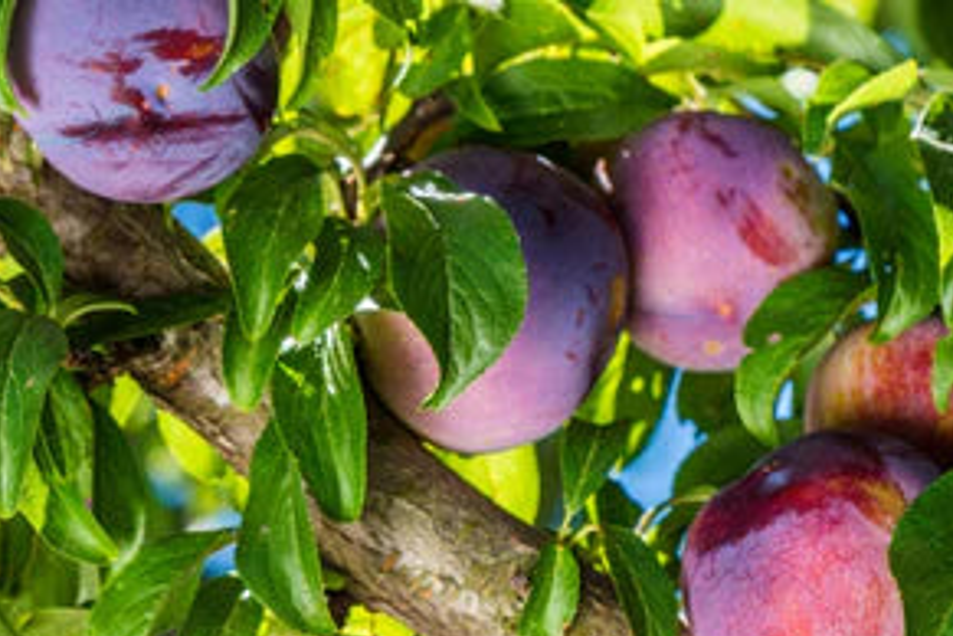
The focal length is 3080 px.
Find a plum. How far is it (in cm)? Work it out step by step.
Pixel: (548, 316)
Edge pixels: (453, 447), (581, 181)
Size in pixels = √((581 − 453)² + (447 − 181)²) = 295 px
True size ≈ 5.6 cm
Distance from the camera = focal length × true size ÷ size in pixels = 3080 × 5.6 ÷ 295 = 58.5 cm
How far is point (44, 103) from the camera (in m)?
0.531
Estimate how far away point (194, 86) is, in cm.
53.4
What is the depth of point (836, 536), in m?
0.564
